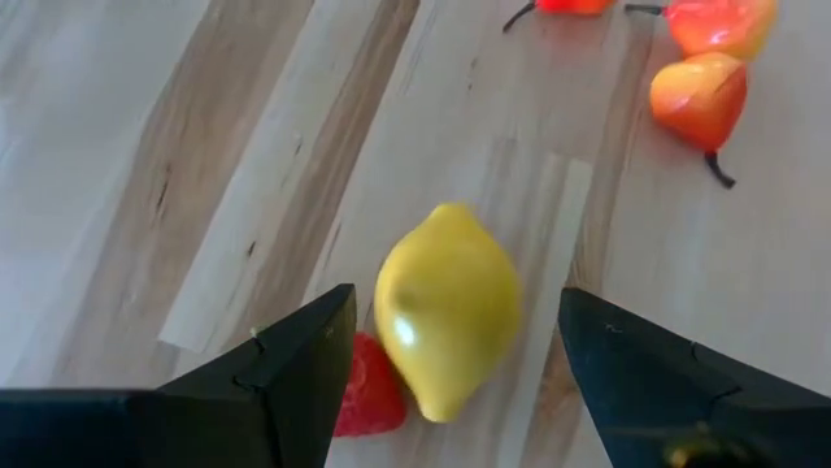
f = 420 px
- How far would the fingers have to move in a straight line to touch the yellow lemon? (Unit: centimeters)
- 0.3 cm
- aim check on the small red fruit, tolerance 1.9 cm
A) Yes
B) No
- B) No
